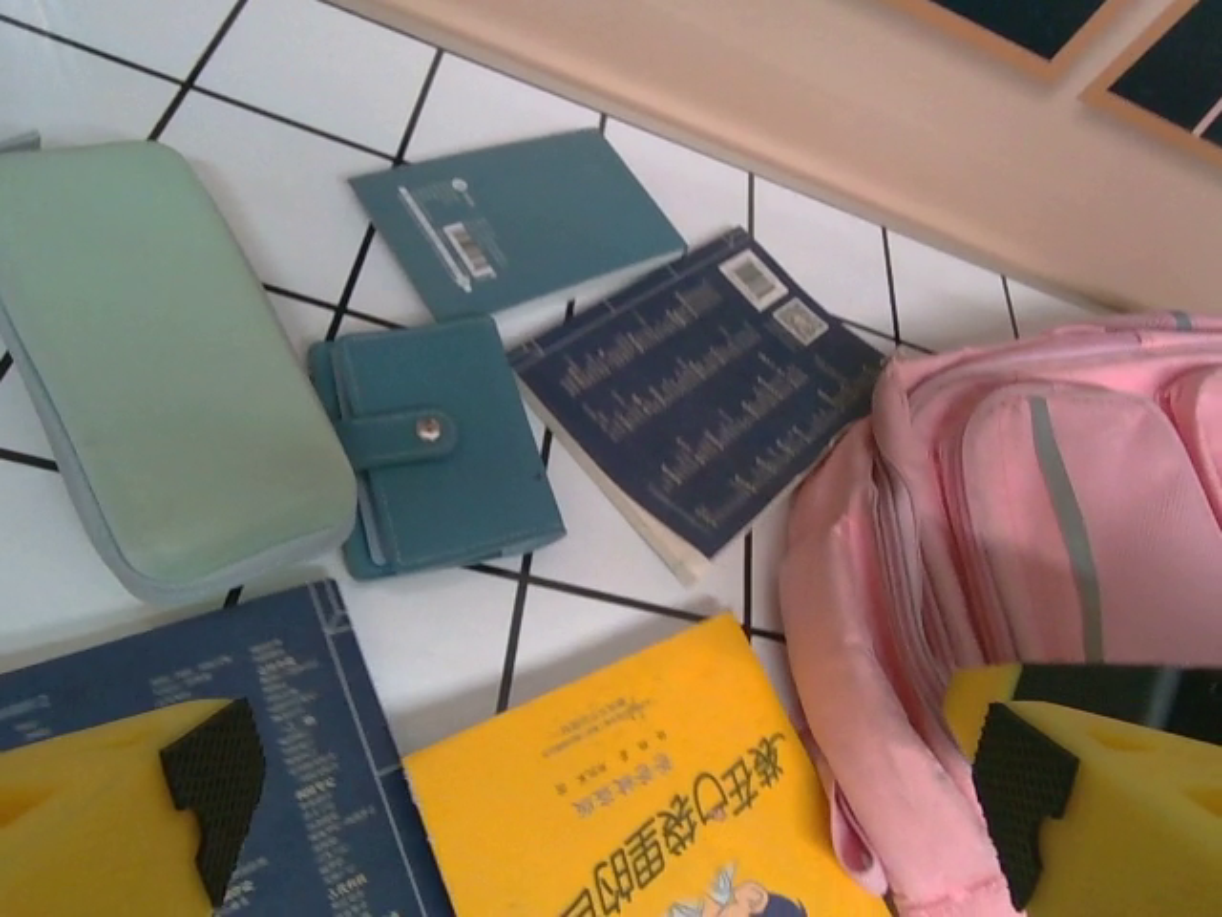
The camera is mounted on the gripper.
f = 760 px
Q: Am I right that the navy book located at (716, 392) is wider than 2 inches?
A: Yes.
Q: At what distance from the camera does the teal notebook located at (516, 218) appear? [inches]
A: It's roughly 14.7 inches from the lens.
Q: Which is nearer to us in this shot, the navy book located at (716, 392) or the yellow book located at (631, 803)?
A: That's the yellow book.
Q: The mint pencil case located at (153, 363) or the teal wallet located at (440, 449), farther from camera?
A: The teal wallet is the farther one.
